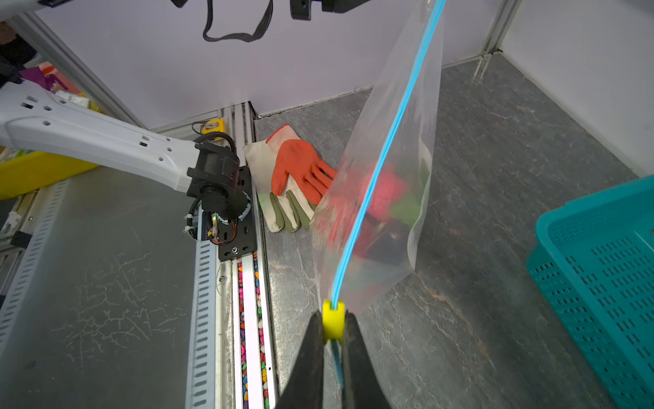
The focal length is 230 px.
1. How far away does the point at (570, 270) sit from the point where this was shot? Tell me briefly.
I'd say 269 mm.
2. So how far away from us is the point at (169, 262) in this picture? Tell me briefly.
444 mm, roughly.
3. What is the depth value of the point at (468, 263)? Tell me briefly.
Roughly 384 mm from the viewpoint.
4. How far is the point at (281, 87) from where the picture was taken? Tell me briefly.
The depth is 642 mm.
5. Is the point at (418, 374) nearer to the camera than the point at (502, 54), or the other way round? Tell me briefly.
It looks like the point at (418, 374) is nearer.
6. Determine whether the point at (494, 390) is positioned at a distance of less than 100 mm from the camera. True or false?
false
